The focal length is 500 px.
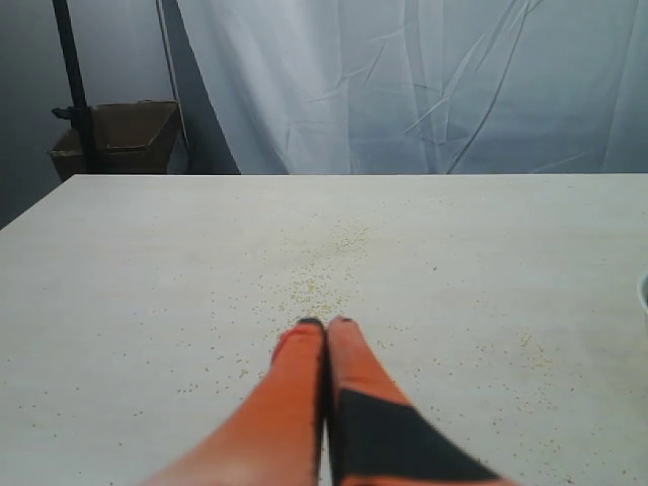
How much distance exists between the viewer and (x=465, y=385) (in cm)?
36.7

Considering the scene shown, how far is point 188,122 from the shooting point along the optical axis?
43.37 inches

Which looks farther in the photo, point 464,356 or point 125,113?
point 125,113

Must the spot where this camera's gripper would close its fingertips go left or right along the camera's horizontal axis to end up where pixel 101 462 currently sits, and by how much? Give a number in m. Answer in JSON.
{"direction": "left", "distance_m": 0.145}

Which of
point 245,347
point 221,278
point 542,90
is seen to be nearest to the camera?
point 245,347

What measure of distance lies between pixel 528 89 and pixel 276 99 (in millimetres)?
413

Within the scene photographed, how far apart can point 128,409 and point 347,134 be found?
617mm

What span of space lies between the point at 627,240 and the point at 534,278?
0.137 metres

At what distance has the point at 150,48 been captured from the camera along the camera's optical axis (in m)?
1.041

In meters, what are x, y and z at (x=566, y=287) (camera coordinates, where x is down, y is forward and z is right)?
(0.062, 0.465, 0.226)

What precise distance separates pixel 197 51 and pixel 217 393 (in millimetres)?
689

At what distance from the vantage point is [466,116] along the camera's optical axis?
32.76 inches

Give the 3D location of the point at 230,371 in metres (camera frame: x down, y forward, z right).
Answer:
(0.118, 0.393, -0.072)

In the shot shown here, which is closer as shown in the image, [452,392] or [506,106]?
[452,392]

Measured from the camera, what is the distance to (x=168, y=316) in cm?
45.4

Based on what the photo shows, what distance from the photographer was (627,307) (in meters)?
0.435

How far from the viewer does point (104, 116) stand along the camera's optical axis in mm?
1121

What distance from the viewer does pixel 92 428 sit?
35.2 cm

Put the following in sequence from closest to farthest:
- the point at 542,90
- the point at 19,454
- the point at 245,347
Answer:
1. the point at 19,454
2. the point at 245,347
3. the point at 542,90

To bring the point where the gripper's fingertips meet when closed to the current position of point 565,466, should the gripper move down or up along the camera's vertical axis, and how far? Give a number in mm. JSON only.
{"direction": "down", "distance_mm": 119}

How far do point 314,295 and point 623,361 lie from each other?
0.254 m

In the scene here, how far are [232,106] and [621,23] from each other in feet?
2.084

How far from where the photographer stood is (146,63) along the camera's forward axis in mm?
1061

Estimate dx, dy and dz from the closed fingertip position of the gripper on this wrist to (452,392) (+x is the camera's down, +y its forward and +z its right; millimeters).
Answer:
(92, 243, 92)

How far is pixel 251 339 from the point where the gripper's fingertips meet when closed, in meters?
0.317

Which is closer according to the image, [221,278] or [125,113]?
[221,278]

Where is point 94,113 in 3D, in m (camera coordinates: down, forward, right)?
(-0.236, 1.113, -0.504)
